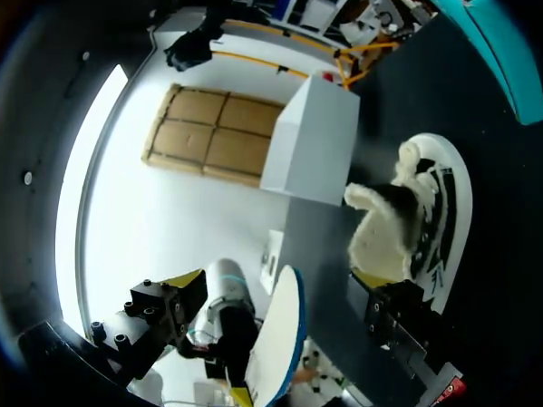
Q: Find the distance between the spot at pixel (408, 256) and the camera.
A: 4.5 in
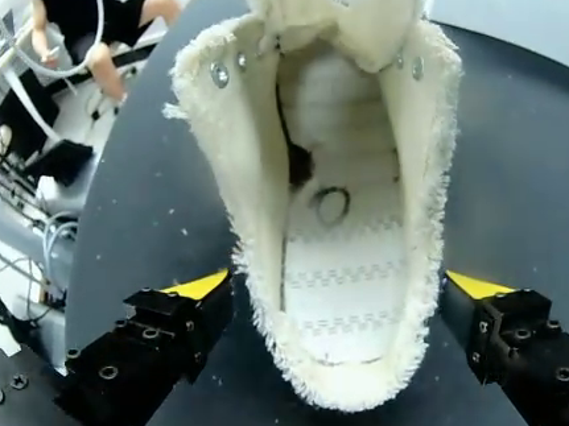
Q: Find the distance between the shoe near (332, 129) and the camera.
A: 6.7 in
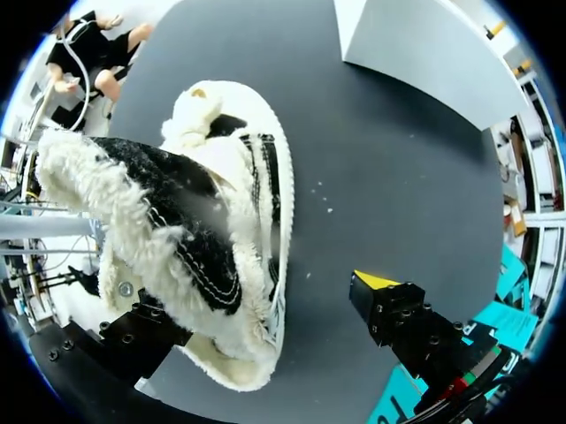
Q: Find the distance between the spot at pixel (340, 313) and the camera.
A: 6.1 in
